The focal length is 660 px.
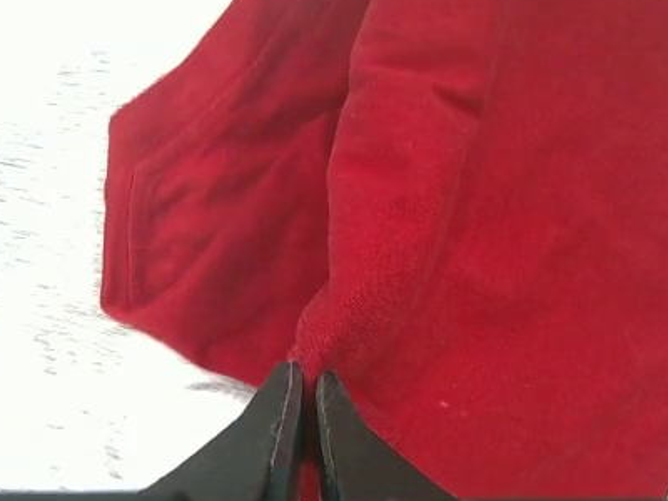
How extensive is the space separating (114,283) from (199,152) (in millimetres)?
54

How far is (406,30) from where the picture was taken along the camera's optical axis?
0.205 meters

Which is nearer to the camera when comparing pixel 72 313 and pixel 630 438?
pixel 72 313

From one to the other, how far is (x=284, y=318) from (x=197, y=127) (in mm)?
72

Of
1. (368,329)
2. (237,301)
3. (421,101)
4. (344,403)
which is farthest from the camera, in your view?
(237,301)

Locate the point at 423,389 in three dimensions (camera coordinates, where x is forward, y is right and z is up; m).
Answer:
(0.226, 0.031, -0.049)

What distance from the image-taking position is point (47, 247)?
0.224 m

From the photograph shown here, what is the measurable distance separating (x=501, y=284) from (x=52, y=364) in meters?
0.162

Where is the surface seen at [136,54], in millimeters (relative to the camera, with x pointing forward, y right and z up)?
(234, -70, 69)

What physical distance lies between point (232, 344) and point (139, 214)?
0.181 feet

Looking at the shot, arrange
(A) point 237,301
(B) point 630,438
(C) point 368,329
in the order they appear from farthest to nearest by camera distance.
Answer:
(B) point 630,438 → (A) point 237,301 → (C) point 368,329

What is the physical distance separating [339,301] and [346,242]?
0.019 meters

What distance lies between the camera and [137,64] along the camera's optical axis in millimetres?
234

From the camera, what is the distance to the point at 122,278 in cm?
22.6

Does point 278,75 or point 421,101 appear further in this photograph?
point 278,75

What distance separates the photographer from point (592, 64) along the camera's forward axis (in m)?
0.253

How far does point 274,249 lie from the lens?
22.7 centimetres

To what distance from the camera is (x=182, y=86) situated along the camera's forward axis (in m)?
0.231

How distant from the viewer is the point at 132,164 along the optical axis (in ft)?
0.745

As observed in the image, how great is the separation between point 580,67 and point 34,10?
19.6 cm

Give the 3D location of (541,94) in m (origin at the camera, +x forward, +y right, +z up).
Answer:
(0.246, 0.076, 0.057)

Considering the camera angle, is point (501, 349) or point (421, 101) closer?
point (421, 101)

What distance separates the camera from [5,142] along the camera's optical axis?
0.222 metres
